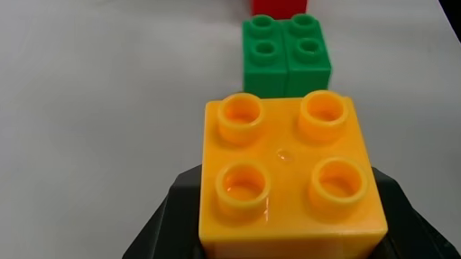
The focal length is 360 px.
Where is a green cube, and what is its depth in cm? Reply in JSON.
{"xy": [307, 54], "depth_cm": 13.5}
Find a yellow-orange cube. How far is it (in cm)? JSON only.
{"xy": [292, 220], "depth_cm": 6.4}
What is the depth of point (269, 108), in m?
0.079
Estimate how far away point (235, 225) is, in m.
0.064
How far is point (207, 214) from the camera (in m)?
0.066
